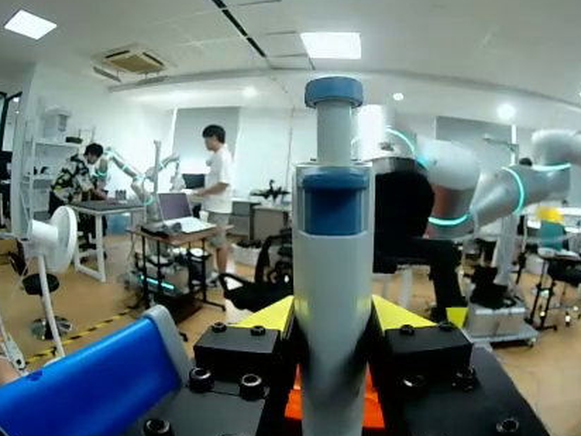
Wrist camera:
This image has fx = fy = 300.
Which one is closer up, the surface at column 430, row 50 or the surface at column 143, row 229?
the surface at column 143, row 229
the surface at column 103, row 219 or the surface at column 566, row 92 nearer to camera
the surface at column 566, row 92
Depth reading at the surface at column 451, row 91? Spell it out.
three hundred thirty-four centimetres
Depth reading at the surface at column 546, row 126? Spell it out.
three hundred eighty-one centimetres
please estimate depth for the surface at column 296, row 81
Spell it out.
three hundred eighty-four centimetres
